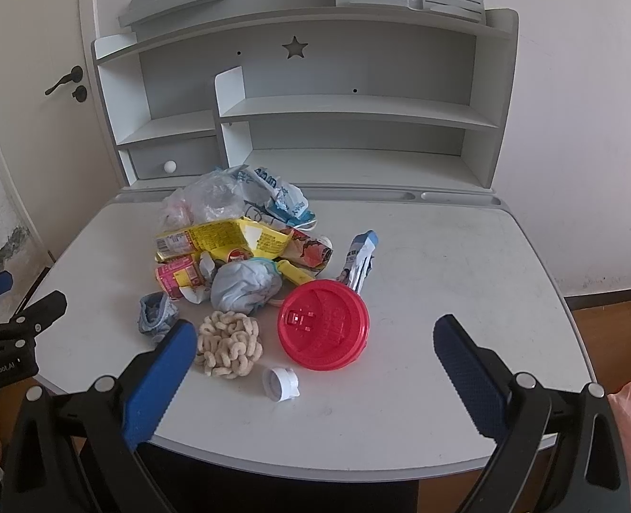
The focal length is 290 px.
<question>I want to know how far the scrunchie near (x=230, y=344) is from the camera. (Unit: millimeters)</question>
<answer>About 231 mm from the camera.</answer>
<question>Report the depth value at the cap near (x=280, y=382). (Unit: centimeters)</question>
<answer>Its depth is about 21.3 cm.</answer>
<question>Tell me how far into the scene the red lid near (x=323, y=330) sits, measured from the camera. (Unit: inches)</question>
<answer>9.5 in or so.</answer>
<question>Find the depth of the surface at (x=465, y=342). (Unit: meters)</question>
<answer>Somewhere near 0.084 m.</answer>
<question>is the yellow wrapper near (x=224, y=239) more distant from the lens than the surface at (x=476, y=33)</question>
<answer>no</answer>
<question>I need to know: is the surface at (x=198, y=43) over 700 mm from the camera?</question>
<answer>no</answer>
